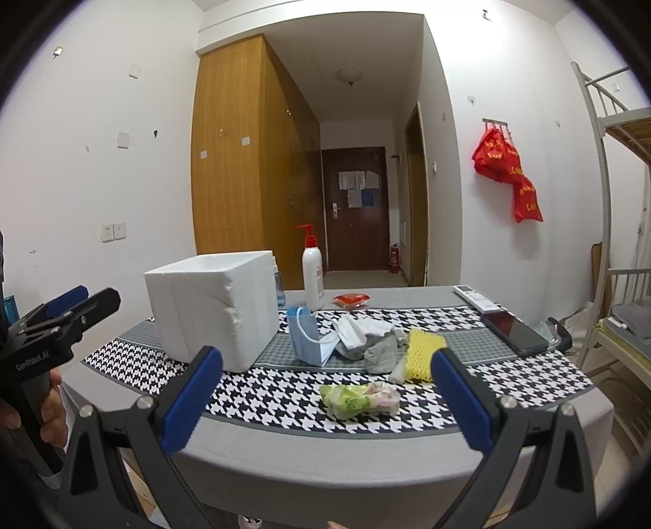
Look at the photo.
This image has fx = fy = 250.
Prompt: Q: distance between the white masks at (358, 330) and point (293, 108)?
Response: 103.1 inches.

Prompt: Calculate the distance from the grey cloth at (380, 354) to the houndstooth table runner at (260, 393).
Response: 7.0 inches.

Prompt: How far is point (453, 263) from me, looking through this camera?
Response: 59.2 inches.

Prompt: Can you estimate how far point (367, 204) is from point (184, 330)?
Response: 151.3 inches.

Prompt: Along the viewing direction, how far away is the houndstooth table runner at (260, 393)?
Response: 11.8 inches.

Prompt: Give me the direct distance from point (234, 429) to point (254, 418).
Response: 1.2 inches.

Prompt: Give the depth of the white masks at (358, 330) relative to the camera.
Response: 15.6 inches.

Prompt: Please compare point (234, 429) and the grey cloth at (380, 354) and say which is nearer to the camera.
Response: Point (234, 429).

